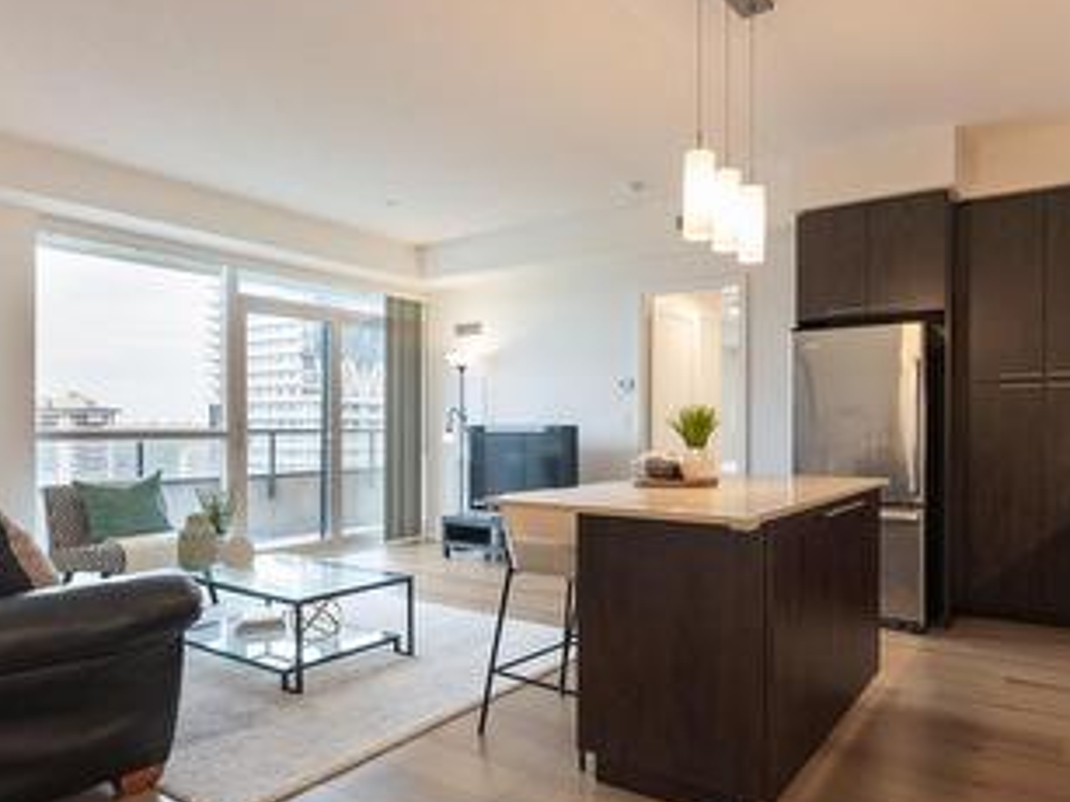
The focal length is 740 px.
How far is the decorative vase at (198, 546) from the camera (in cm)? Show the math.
Edge pixels: (199, 512), (199, 572)
Actual size ~ 29.3 cm
Size in pixels = 572 - 512 = 60 px
Distance = focal length * actual size / size in pixels = 740 * 29.3 / 60 = 361.4 cm
